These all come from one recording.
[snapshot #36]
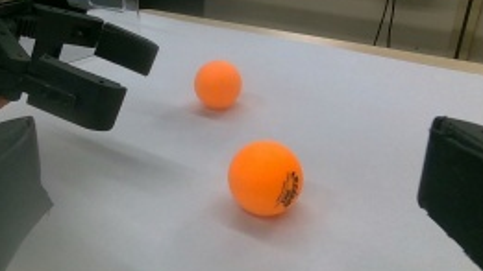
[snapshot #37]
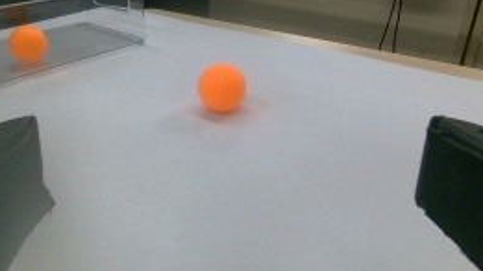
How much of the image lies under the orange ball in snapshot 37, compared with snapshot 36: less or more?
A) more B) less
A
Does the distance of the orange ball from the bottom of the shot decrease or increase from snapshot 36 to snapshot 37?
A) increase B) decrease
A
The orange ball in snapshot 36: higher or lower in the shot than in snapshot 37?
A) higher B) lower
B
